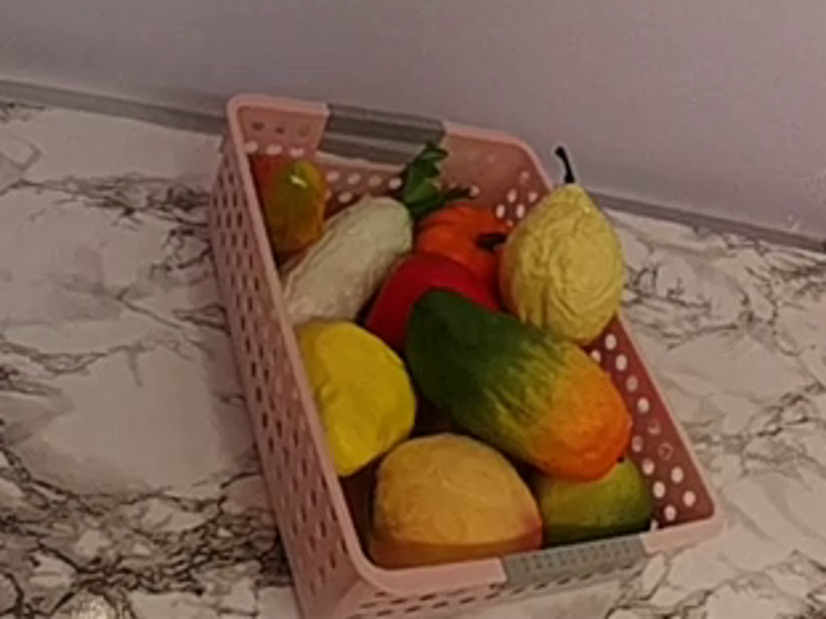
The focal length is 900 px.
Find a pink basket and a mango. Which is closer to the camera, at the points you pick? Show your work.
Pink basket: at (359, 147), depth: about 54.0 cm
Mango: at (452, 503), depth: about 38.0 cm
Comparison: 38.0 < 54.0
Answer: mango
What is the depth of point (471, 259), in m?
0.525
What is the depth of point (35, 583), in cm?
33.2
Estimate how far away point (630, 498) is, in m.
0.424
